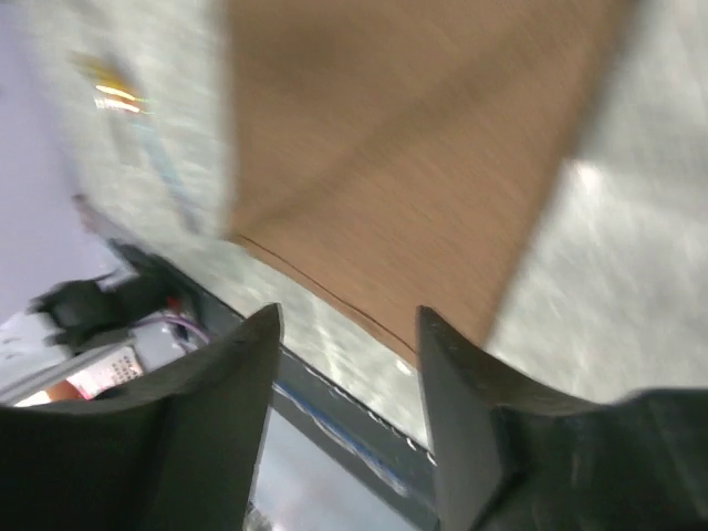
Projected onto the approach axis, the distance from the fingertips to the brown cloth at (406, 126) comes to 12.1 centimeters.
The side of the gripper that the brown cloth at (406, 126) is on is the right.
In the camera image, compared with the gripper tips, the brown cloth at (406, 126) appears higher.
